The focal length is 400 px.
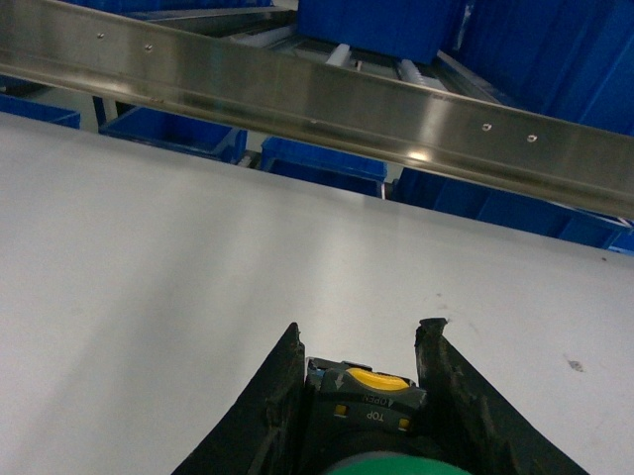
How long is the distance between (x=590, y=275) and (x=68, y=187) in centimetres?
69.7

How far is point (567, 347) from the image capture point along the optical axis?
44.5 cm

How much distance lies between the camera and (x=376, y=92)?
0.459 m

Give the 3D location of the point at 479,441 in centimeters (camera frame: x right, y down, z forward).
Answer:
(2.6, 3.3, 6.6)

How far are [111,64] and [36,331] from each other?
32.3 cm

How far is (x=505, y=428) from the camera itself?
2.58 inches

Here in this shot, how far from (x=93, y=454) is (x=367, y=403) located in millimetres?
290

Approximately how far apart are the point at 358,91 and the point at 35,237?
388 millimetres

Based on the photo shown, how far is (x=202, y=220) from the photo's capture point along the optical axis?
1.593 ft

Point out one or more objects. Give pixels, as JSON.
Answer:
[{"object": "green button", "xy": [381, 465]}]

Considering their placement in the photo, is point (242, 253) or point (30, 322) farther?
point (242, 253)

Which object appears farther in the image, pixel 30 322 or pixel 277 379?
pixel 30 322

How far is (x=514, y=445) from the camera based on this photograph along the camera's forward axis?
6.3cm

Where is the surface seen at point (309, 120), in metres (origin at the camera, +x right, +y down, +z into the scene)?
(-0.016, -0.153, 0.490)

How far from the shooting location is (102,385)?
0.318 m

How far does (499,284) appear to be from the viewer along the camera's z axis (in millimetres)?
500

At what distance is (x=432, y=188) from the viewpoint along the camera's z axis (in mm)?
856

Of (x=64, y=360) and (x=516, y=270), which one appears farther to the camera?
(x=516, y=270)
